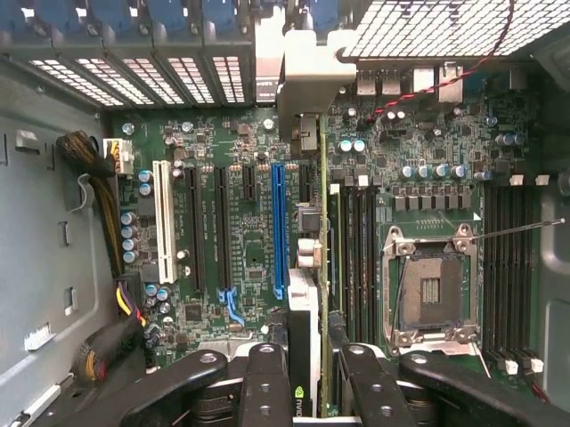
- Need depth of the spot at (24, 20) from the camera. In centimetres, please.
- 13.7 centimetres
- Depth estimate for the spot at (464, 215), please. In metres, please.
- 0.271 metres
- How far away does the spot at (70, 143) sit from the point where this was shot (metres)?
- 0.183 metres
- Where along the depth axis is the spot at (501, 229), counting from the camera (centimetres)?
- 26.9 centimetres
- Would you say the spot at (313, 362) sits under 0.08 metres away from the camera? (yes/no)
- no
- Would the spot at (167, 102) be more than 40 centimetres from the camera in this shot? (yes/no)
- no
